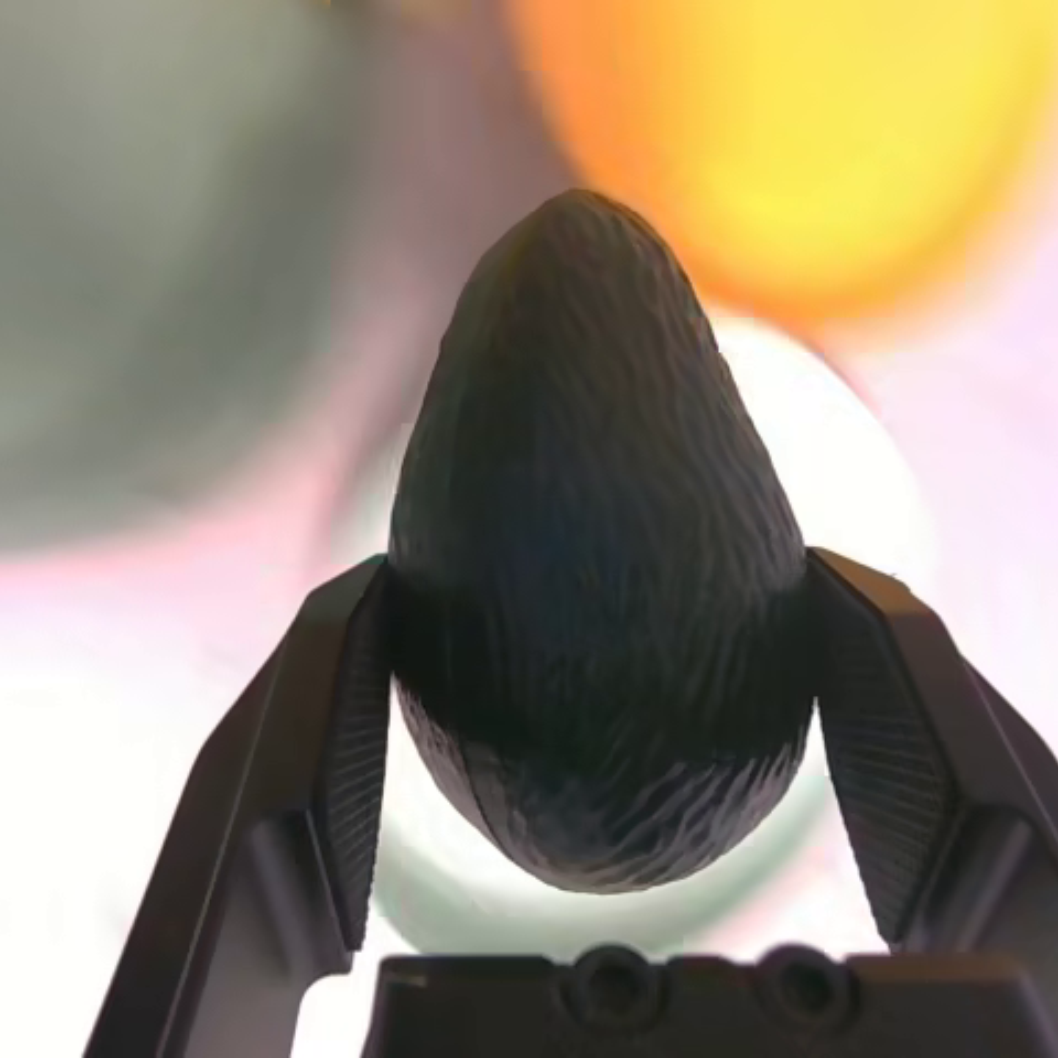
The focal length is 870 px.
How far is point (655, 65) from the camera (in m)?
0.214
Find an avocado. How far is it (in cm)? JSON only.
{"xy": [602, 662], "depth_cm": 9.9}
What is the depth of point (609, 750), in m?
0.102
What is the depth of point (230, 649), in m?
0.211
